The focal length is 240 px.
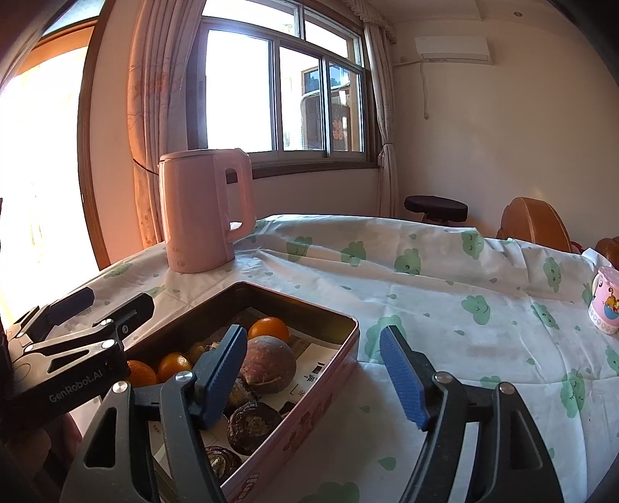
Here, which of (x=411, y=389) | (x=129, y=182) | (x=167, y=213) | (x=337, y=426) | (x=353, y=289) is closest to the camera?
(x=411, y=389)

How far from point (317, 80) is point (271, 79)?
510mm

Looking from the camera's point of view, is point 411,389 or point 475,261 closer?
point 411,389

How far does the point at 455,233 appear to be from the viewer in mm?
351

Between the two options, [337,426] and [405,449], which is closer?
[405,449]

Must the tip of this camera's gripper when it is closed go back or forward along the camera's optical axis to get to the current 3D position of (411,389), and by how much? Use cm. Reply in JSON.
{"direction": "back", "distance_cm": 5.5}

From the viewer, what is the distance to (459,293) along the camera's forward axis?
0.955 ft

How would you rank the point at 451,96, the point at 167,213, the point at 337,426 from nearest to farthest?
the point at 337,426, the point at 167,213, the point at 451,96

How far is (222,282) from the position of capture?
35.0 centimetres

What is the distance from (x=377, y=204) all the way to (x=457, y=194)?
0.864m

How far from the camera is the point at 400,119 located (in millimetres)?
2048

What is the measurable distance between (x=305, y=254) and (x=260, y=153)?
1128mm

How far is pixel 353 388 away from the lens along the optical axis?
0.178 metres

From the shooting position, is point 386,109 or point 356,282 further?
point 386,109

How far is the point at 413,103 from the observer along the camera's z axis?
1880mm

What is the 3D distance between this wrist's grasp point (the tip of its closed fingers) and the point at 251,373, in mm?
67

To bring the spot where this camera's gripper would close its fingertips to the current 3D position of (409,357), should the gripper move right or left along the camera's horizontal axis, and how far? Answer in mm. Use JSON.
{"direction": "right", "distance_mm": 39}

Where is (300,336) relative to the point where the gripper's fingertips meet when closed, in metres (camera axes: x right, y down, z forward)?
(-0.014, 0.036, 0.110)

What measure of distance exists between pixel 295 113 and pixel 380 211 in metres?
1.290

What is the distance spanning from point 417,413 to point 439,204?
2.087 meters

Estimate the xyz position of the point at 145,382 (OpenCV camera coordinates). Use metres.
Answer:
(-0.132, 0.092, 0.138)

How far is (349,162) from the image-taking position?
6.006 feet

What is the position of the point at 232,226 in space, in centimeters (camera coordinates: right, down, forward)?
(-15.2, -7.7, 43.3)

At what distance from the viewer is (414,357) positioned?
0.086 m

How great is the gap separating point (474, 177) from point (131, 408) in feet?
8.458

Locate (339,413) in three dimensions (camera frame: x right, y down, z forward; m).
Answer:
(0.021, 0.113, 0.157)

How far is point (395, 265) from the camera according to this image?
0.365 m
